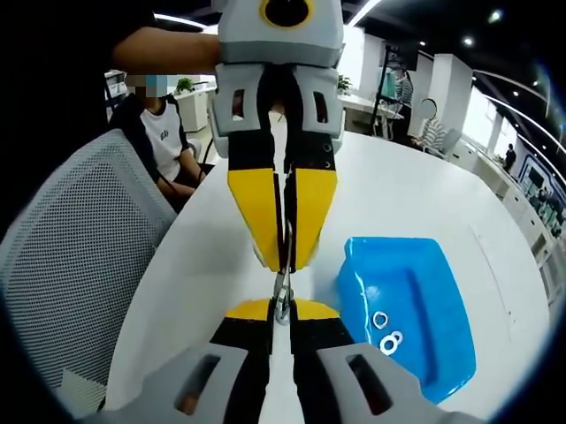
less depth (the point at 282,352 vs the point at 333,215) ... The point at 282,352.
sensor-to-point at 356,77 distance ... 289.0 cm.
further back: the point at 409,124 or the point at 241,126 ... The point at 409,124.
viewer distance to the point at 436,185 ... 38.0 cm.
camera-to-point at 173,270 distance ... 17.8 cm.
